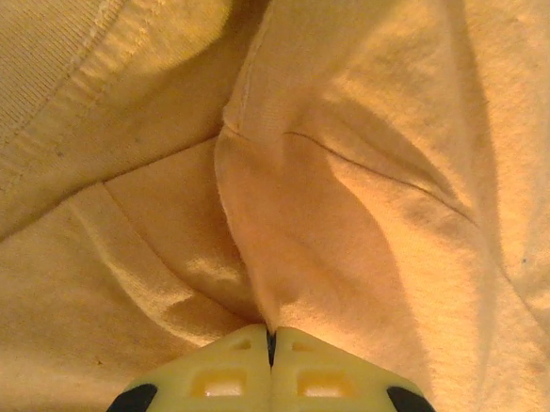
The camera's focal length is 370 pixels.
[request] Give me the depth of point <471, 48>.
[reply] 9.8 centimetres
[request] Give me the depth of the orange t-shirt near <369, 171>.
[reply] 9.8 centimetres
